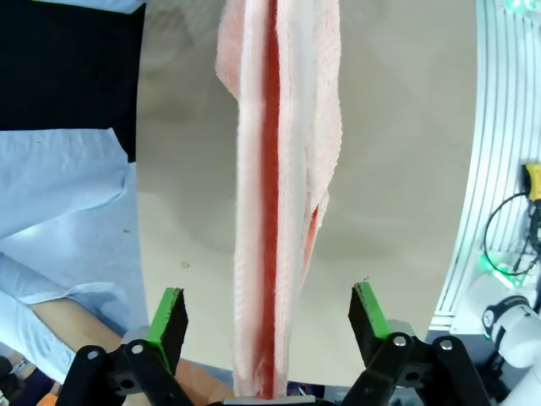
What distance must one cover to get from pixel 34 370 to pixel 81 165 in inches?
106.42

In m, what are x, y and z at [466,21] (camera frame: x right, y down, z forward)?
(0.332, -0.314, 0.370)

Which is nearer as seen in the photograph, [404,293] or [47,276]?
[404,293]

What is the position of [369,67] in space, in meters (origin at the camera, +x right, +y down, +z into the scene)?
(0.157, -0.219, 0.427)

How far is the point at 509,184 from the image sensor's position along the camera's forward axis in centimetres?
55.6

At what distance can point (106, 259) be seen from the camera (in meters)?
1.705

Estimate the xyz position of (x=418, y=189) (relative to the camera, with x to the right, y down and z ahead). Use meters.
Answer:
(0.245, -0.030, 0.462)

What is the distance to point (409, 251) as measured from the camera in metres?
0.491

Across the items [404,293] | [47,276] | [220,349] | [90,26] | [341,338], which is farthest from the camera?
[47,276]

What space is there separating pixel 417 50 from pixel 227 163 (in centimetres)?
36.7

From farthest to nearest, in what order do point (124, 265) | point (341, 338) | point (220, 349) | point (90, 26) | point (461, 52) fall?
point (124, 265), point (220, 349), point (341, 338), point (461, 52), point (90, 26)

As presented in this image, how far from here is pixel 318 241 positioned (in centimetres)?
51.3

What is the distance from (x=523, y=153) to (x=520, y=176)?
55mm

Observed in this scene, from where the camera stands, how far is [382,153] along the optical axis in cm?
45.8

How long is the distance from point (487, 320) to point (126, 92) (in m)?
0.865

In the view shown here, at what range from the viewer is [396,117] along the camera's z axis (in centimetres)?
44.0

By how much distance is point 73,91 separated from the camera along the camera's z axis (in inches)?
14.80

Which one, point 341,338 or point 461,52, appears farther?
point 341,338

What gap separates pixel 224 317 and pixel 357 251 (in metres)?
0.293

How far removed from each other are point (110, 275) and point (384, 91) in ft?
6.111

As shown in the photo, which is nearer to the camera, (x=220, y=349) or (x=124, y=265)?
(x=220, y=349)

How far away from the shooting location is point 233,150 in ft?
1.635

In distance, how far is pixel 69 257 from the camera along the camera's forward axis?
177.4 cm
